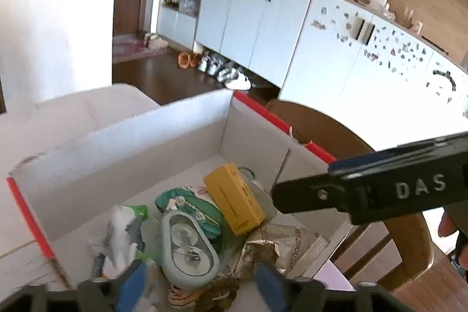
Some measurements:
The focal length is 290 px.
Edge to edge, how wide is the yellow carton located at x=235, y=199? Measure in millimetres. About 39 millimetres.
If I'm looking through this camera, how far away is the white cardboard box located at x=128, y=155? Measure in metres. About 0.297 metres.
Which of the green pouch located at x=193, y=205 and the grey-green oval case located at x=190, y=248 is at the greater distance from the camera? The green pouch.
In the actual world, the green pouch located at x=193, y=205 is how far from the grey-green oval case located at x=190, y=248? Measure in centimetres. About 5.4 centimetres.
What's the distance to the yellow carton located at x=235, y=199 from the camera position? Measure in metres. About 0.294 metres.
